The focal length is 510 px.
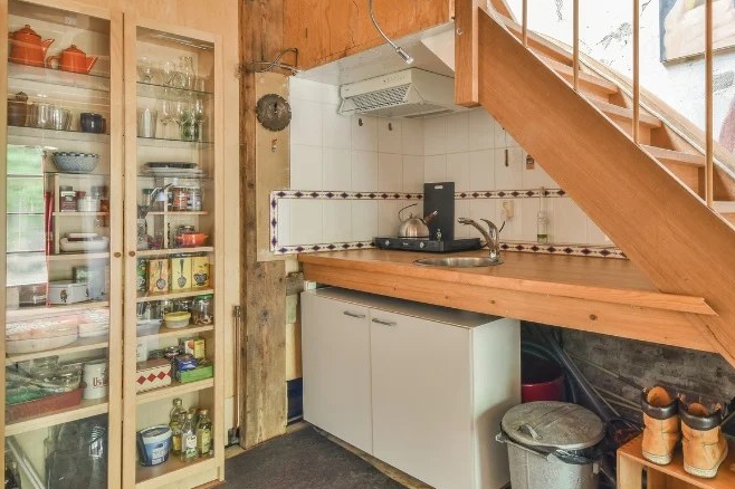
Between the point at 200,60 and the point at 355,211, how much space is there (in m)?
1.17

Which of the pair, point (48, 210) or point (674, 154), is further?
point (48, 210)

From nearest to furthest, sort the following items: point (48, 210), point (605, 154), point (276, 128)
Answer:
point (605, 154)
point (48, 210)
point (276, 128)

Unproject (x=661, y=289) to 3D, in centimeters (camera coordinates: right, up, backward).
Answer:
(84, -13, -137)

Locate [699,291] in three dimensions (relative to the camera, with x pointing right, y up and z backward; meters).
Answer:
(0.90, -0.13, -1.28)

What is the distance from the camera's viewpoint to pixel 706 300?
4.15 ft

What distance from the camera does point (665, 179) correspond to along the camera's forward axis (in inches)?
51.7

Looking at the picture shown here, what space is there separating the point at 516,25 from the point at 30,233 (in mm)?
2085

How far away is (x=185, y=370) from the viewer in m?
2.56

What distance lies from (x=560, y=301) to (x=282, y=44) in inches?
81.5

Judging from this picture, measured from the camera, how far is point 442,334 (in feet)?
6.86

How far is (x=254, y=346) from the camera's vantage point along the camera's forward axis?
2.82 meters

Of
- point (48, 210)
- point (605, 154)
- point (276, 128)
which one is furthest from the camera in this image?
point (276, 128)

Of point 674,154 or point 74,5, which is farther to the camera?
point 74,5

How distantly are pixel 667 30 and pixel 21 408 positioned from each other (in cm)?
305

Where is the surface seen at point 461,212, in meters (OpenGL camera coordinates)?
(0.58, 0.19, -3.03)

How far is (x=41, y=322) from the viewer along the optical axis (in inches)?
87.1

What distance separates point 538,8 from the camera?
9.06ft

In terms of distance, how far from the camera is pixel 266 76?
2800mm

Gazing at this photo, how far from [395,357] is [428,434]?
353 mm

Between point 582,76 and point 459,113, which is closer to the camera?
point 582,76

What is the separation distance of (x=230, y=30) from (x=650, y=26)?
2070mm

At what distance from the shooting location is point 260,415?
9.33 ft
